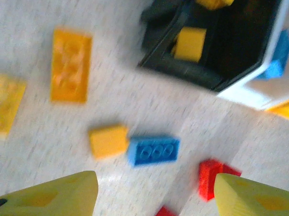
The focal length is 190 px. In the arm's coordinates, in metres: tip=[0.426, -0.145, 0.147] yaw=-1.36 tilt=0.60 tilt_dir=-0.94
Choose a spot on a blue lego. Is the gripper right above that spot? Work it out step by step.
Blue lego: pixel (153, 150)
Spot straight below the gripper: (92, 121)
Offset right in the image ≈ 0.065 m
Offset up in the image ≈ -0.041 m
Image right, in the arm's axes = (cos(yaw), sin(yaw)) = (cos(-1.36), sin(-1.36)) = (0.209, -0.978)
Image up, in the arm's axes = (-sin(yaw), cos(yaw)) = (0.978, 0.209)
Move = offset right × image right + offset up × image up = 0.065 × (0.209, -0.978) + (-0.041) × (0.978, 0.209) = (-0.027, -0.072) m
New position = tip + move = (0.426, -0.145) + (-0.027, -0.072) = (0.399, -0.217) m
Length of the move = √((-0.027)² + (-0.072)²) = 0.077 m
Lined up (within 0.02 m)? 0.077 ≥ 0.02, so no
